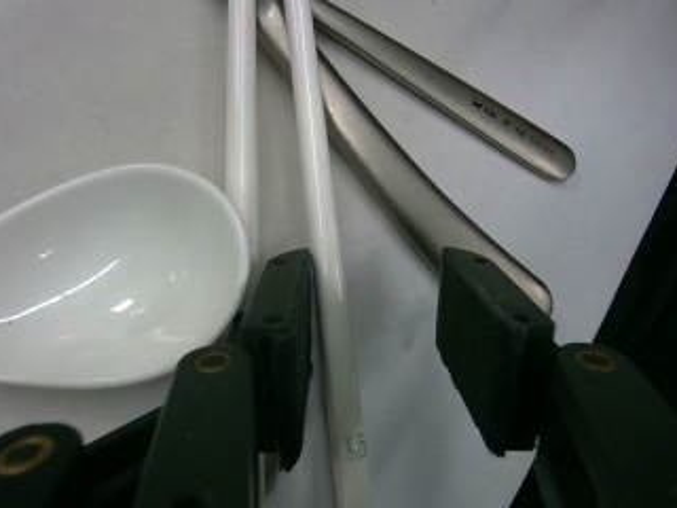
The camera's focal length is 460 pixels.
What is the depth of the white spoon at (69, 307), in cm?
8.2
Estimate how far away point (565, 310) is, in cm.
13.0
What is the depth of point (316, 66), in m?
0.11
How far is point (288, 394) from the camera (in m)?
0.07
